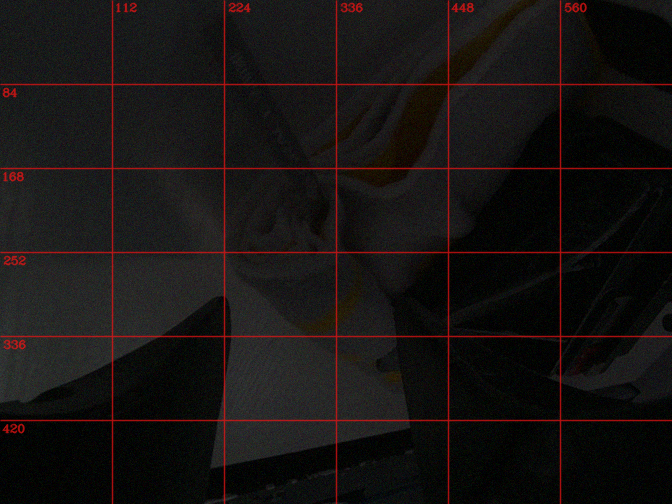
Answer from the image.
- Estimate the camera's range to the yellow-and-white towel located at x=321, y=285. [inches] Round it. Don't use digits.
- six inches
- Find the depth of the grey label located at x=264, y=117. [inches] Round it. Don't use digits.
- five inches
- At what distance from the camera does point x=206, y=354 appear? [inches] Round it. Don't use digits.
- four inches
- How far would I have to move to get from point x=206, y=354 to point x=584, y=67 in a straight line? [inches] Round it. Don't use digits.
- seven inches
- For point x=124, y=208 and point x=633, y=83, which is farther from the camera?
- point x=633, y=83
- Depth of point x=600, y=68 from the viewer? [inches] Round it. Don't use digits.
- seven inches
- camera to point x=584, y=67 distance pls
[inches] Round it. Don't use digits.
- seven inches
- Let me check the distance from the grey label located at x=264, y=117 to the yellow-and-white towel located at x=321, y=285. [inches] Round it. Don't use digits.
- two inches
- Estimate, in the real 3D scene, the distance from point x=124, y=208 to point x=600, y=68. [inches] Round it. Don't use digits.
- seven inches
